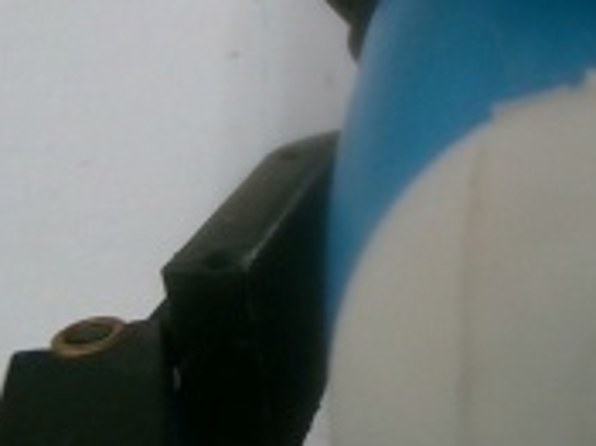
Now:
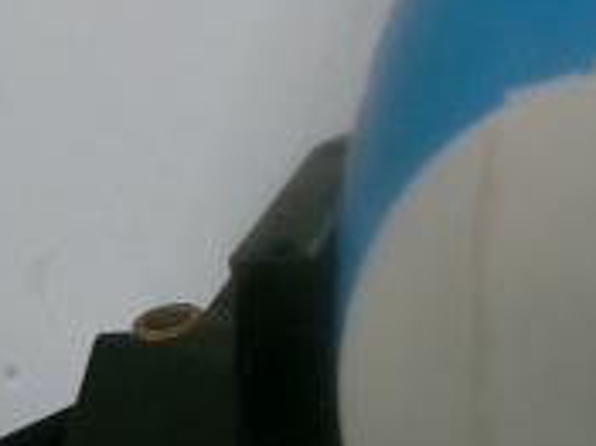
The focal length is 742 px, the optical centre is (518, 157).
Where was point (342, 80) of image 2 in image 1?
hidden
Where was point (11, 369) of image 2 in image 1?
out of view
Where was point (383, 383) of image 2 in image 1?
moved
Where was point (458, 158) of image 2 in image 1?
moved
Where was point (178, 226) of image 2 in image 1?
out of view
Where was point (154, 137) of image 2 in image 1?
hidden
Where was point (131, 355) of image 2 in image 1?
on the gripper
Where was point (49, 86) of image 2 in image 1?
out of view
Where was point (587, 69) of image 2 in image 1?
moved
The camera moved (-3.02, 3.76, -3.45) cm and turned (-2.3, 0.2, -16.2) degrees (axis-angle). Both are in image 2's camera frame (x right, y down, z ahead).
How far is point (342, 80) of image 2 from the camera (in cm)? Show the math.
Match in image 1: hidden, so can't triangulate
Depth ≈ 31.7 cm
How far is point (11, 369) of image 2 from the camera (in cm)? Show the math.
Match in image 1: out of view, so can't triangulate
Depth ≈ 32.1 cm
